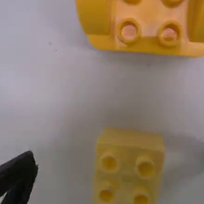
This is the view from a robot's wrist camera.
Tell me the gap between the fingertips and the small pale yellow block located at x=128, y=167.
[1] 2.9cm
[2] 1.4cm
[2]
